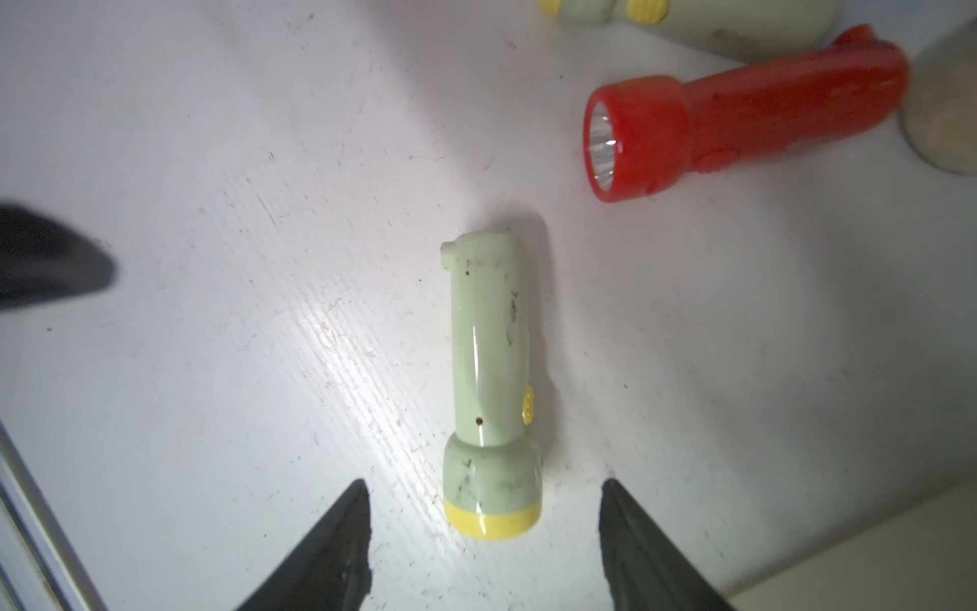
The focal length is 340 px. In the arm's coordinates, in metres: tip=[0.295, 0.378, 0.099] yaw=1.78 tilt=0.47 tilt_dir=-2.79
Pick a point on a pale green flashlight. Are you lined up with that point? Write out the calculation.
Pale green flashlight: pixel (492, 381)
Where the gripper would land: (496, 427)
Error right in the image ≈ -0.002 m
Error up in the image ≈ 0.019 m
Image right, in the arm's axes = (cos(yaw), sin(yaw)) = (cos(1.78), sin(1.78)) = (-0.208, 0.978)
Image up, in the arm's axes = (-sin(yaw), cos(yaw)) = (-0.978, -0.208)
Move = error right * image right + error up * image up = -0.002 * (-0.208, 0.978) + 0.019 * (-0.978, -0.208) = (-0.018, -0.006) m
Target = tip + move = (0.295, 0.378) + (-0.018, -0.006) = (0.277, 0.372) m
Length of the move = sqrt((-0.018)^2 + (-0.006)^2) = 0.019 m
Lined up (within 0.02 m)? 0.019 < 0.02, so yes
